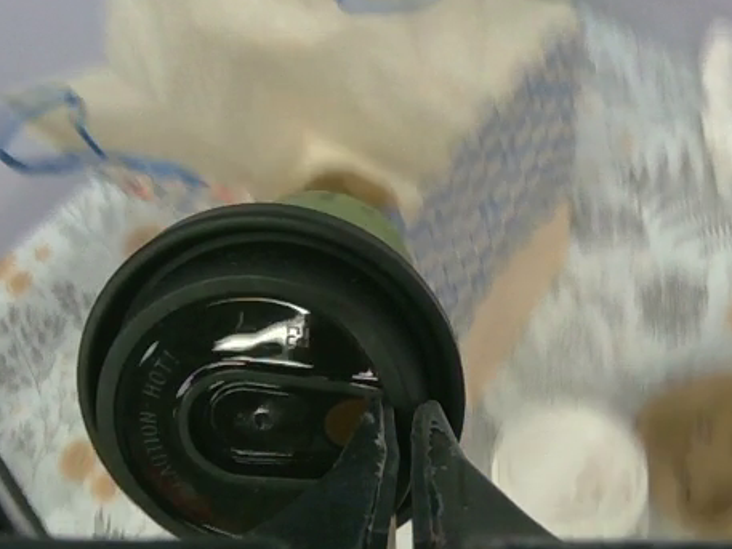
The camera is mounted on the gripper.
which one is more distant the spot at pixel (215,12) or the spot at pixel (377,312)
The spot at pixel (215,12)

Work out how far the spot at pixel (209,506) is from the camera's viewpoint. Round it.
16 cm

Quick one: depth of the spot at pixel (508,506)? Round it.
9 cm

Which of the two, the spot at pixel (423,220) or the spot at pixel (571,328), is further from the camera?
The spot at pixel (571,328)

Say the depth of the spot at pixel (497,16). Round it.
37 cm

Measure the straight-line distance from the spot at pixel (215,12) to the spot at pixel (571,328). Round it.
35 cm

